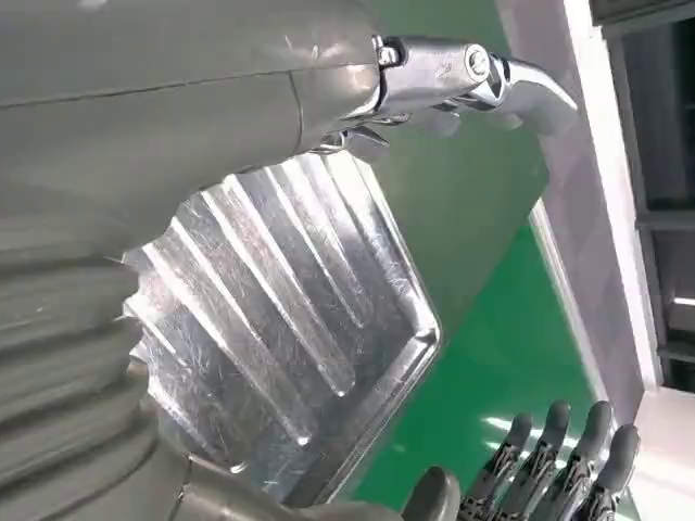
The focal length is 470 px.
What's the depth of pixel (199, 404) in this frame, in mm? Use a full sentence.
Pixel (199, 404) is at a depth of 257 millimeters.

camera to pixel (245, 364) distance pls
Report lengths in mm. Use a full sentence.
From the lens, pixel (245, 364) is about 277 millimeters away.

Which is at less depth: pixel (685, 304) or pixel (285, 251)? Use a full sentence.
Weighing pixel (685, 304) against pixel (285, 251) for camera distance, the nearer is pixel (285, 251).

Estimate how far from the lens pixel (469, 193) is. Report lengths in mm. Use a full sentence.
The picture puts pixel (469, 193) at a depth of 526 millimeters.

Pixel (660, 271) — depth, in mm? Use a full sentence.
In this image, the depth of pixel (660, 271) is roughly 2312 millimeters.

